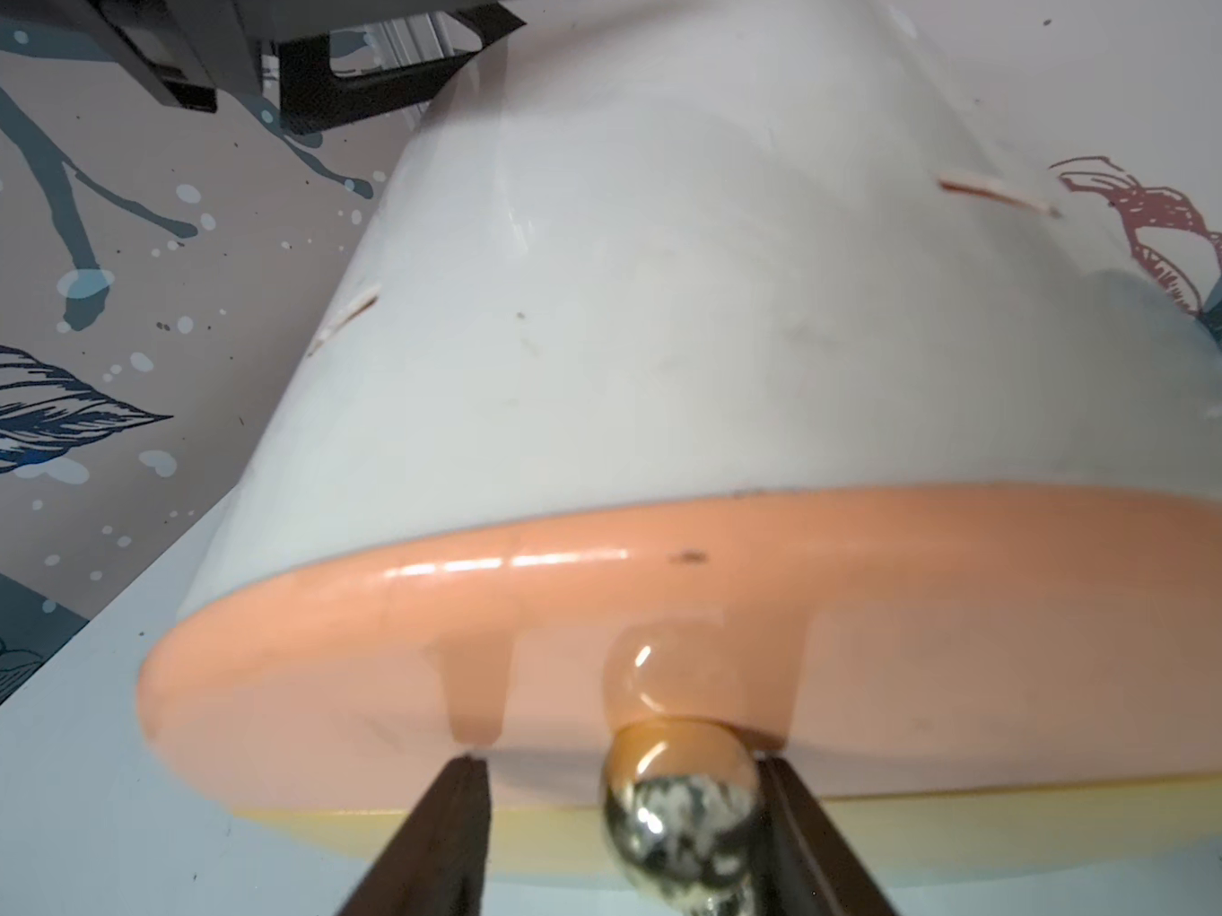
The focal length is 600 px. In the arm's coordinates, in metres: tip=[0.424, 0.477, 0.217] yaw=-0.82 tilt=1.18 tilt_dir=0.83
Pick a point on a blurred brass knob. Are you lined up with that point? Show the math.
Blurred brass knob: pixel (680, 809)
Going straight down, the gripper lands at: (613, 786)
Gap right in the picture ~ 0.012 m
Gap up in the picture ~ -0.007 m
Picture right, in the arm's axes = (cos(yaw), sin(yaw)) = (cos(-0.82), sin(-0.82)) = (0.682, -0.731)
Picture up, in the arm's axes = (-sin(yaw), cos(yaw)) = (0.731, 0.682)
Move = gap right * picture right + gap up * picture up = 0.012 * (0.682, -0.731) + (-0.007) * (0.731, 0.682) = (0.003, -0.014) m
Target = tip + move = (0.424, 0.477) + (0.003, -0.014) = (0.427, 0.463) m
Length of the move = sqrt(0.003**2 + (-0.014)**2) = 0.014 m
Lined up (within 0.02 m)? 0.014 < 0.02, so yes
